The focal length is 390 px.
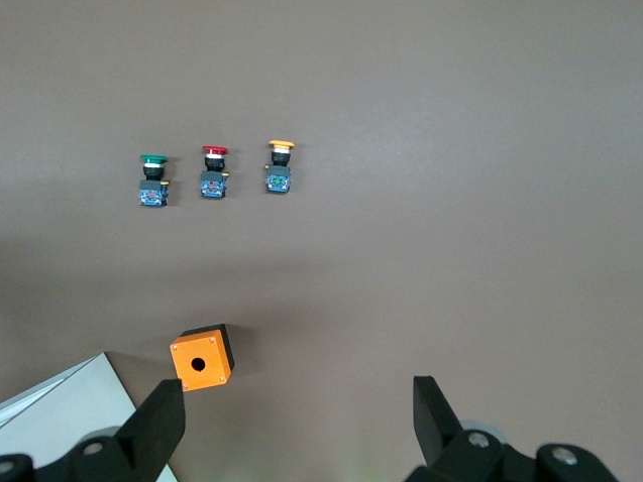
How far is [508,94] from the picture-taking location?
610 mm

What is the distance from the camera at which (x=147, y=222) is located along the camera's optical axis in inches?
25.03

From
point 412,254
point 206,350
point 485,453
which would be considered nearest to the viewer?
point 485,453

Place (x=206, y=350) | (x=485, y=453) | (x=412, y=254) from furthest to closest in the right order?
(x=412, y=254)
(x=206, y=350)
(x=485, y=453)

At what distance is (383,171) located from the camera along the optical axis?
0.626 m

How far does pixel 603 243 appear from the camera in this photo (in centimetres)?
63.7

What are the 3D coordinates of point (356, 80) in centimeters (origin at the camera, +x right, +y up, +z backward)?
(5.5, 25.2, -60.9)

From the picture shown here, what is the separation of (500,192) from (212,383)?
0.548 metres

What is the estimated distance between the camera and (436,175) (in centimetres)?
62.6

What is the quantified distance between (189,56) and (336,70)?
0.230m

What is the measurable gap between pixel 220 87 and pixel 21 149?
334 millimetres

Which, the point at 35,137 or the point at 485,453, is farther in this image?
the point at 35,137

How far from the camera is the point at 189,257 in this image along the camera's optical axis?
642 mm

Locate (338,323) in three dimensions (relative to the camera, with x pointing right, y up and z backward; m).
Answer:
(0.029, -0.138, -0.655)

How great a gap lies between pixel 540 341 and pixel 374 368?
0.938ft

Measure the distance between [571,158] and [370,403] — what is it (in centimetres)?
52.5

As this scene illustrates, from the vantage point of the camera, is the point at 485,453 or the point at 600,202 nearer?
the point at 485,453

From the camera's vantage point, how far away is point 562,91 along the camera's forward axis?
609mm

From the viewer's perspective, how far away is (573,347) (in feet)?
2.160

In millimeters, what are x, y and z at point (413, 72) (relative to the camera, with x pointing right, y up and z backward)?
(143, 264, -607)

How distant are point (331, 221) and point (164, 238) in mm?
275

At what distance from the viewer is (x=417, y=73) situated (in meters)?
0.607

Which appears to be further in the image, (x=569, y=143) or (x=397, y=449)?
(x=397, y=449)
